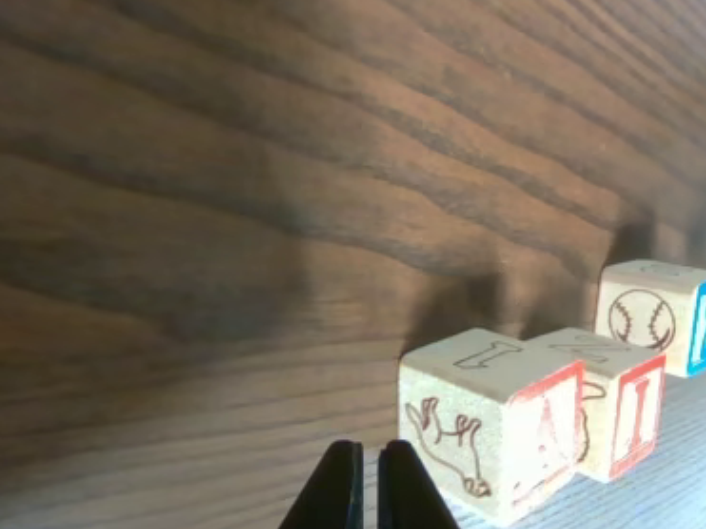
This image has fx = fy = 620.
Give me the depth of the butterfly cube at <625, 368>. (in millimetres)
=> 157 millimetres
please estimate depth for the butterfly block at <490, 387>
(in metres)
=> 0.125 metres
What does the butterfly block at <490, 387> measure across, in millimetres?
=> 39 millimetres
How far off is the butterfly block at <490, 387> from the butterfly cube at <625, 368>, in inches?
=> 2.0 inches
